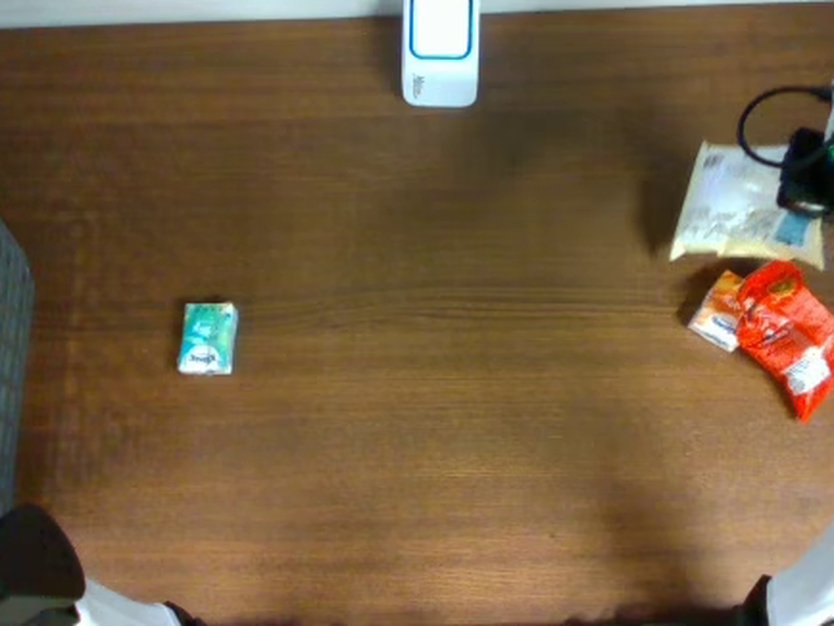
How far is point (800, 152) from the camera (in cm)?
75.9
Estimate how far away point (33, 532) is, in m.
0.470
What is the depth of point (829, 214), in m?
0.765
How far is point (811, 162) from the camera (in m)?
0.759
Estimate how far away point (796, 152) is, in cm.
75.9
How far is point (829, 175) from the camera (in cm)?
74.0
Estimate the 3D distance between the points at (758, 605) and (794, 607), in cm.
6.4
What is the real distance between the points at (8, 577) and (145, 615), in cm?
26.0
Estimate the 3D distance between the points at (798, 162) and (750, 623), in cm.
38.5
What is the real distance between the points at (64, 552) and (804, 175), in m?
0.635
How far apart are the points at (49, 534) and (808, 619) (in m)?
0.517
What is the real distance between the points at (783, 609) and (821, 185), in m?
0.350
